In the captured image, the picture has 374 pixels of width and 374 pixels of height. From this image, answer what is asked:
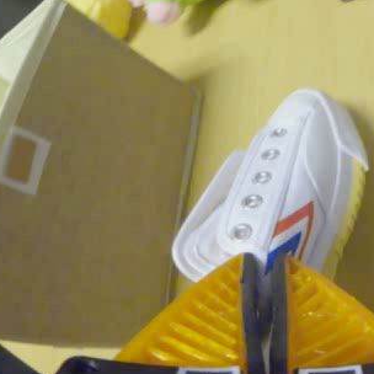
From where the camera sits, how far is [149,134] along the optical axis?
33.2cm

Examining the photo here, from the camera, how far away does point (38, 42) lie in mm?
254

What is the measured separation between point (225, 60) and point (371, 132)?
179 millimetres

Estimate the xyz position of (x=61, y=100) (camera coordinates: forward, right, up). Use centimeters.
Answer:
(26.9, -8.9, 6.5)

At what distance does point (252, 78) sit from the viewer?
0.344m

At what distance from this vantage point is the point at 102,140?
295mm

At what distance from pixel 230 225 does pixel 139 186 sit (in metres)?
0.159

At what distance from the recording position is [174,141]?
35.3cm

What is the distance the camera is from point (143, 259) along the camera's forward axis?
12.35 inches

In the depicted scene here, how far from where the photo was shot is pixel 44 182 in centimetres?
25.5

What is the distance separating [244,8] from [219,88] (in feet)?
0.353

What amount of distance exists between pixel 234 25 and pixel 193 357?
37.3cm

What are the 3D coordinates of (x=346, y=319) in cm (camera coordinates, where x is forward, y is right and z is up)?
(10.4, 4.2, -4.5)

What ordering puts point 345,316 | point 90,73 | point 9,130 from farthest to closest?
point 90,73 > point 9,130 > point 345,316

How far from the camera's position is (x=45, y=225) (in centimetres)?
25.4

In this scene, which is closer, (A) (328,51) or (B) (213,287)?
(B) (213,287)

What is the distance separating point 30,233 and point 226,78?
24.0 cm

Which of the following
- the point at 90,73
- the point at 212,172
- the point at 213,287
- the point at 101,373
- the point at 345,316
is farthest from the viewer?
the point at 212,172

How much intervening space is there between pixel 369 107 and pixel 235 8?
8.44 inches

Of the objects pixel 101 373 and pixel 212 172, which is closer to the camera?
pixel 101 373

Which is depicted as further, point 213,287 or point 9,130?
point 9,130

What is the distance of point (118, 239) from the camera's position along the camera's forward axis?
299 mm

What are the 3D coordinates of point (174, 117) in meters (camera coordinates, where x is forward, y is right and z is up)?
(0.355, -0.012, 0.070)
